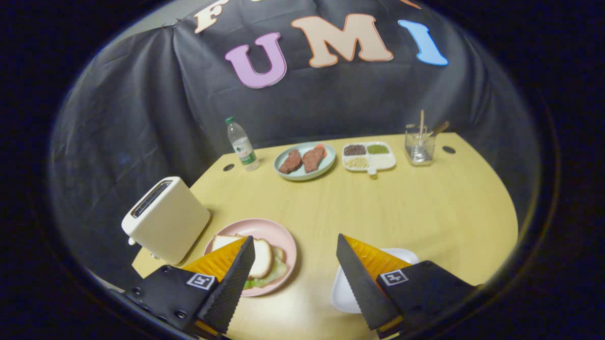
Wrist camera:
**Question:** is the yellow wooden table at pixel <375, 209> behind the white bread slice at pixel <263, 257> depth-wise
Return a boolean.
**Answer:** true

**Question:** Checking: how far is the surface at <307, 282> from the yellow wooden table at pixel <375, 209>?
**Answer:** 22.4 cm

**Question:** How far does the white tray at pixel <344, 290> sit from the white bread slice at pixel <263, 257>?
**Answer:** It comes to 15.8 cm.

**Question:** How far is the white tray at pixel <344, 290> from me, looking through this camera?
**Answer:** Looks like 19.6 cm.

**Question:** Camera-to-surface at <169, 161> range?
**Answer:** About 66.6 cm.

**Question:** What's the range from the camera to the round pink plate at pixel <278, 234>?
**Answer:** Approximately 31.4 cm.

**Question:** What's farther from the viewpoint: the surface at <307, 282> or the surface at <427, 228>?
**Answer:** The surface at <427, 228> is deeper.

